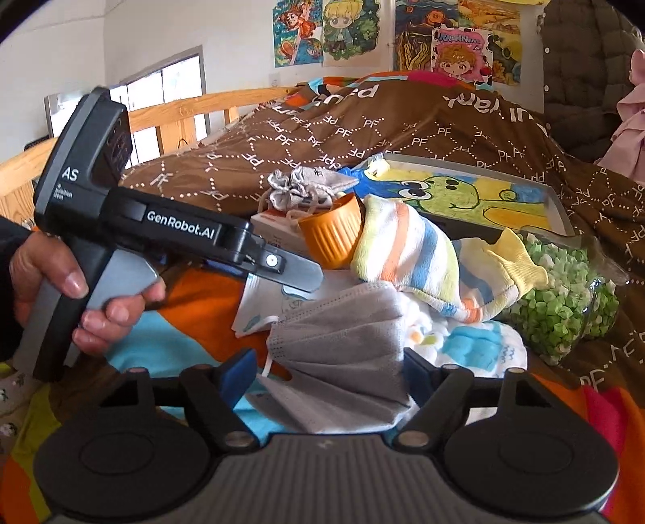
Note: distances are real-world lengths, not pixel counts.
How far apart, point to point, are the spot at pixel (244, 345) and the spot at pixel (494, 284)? 195 mm.
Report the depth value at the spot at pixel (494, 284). 205 mm.
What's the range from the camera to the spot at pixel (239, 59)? 1189 mm.
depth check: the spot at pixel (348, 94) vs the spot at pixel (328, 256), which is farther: The spot at pixel (348, 94).
